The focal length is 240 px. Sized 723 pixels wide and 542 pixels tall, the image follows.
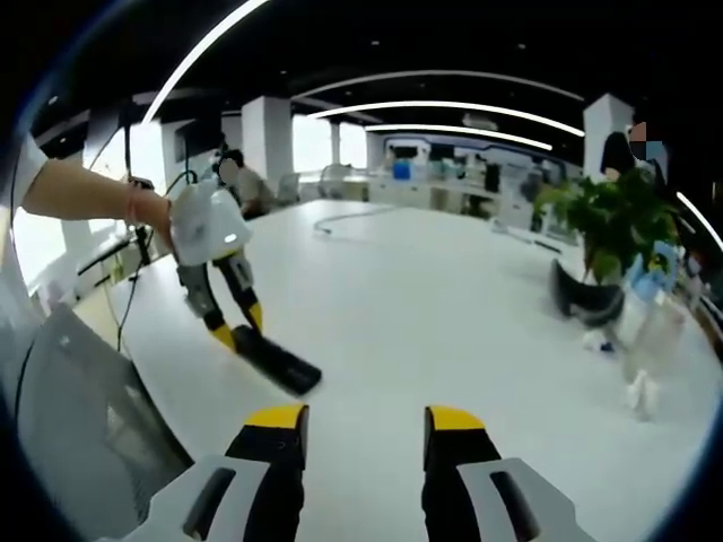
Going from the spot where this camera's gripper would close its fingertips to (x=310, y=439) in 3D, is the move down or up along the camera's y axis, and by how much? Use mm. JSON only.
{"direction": "down", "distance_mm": 78}

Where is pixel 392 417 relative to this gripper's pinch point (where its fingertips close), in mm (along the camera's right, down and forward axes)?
(17, 64, 76)

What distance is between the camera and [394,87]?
2886 mm

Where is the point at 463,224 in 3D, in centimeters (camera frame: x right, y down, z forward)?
(39.3, -26.2, 84.9)

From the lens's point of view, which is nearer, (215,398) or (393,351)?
(215,398)

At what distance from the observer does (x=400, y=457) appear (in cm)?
16.6

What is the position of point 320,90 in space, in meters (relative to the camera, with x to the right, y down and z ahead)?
(-0.693, -3.281, 2.849)

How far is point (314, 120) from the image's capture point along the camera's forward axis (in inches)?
151.32

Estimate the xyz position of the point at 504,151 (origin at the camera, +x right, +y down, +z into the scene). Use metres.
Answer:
(2.728, -2.690, 3.439)

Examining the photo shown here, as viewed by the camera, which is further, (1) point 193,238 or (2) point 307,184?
(2) point 307,184

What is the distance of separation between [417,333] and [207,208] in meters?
0.283

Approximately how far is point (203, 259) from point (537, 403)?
369 mm

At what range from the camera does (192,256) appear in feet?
0.580

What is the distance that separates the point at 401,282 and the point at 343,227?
408 millimetres

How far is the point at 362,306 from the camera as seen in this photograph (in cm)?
36.6

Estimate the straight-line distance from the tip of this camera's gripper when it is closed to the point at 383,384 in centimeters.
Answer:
12.1

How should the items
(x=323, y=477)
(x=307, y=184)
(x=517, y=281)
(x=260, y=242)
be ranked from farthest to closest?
(x=307, y=184) > (x=260, y=242) > (x=517, y=281) > (x=323, y=477)

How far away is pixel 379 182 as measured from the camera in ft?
8.523

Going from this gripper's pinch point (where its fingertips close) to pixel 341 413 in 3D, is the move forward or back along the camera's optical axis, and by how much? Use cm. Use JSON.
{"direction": "forward", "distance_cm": 8.0}

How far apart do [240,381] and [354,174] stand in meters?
3.365

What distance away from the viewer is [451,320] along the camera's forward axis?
1.097 feet

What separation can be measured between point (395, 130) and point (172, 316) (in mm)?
5318

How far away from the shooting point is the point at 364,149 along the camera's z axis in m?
4.493

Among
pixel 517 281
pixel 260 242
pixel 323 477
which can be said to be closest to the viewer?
pixel 323 477

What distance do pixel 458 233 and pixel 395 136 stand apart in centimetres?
473.5

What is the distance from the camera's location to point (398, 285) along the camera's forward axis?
0.427m

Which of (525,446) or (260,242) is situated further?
(260,242)
